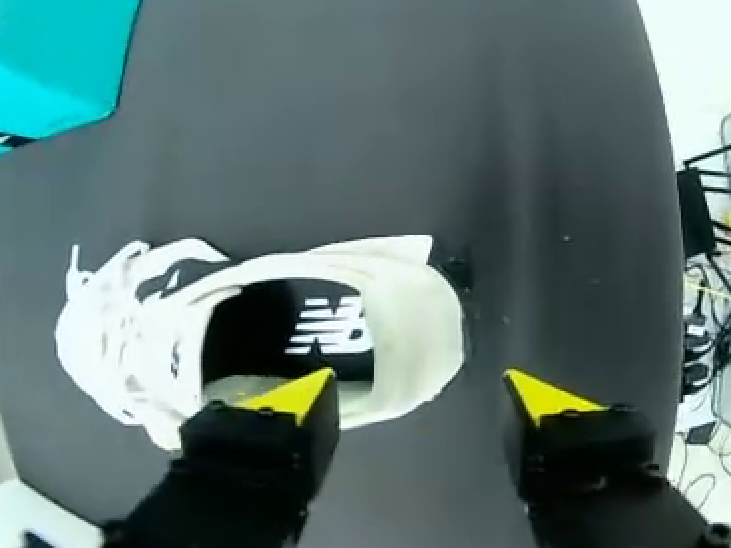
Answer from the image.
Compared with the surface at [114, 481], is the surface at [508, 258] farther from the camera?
no

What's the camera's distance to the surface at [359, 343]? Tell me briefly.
I'd say 21.2 centimeters.

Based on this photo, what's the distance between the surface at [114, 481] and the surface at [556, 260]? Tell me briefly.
About 41.6 centimeters, straight-line.

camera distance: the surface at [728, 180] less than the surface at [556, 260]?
no

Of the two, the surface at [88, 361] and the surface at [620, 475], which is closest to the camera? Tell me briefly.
The surface at [620, 475] is closer to the camera.

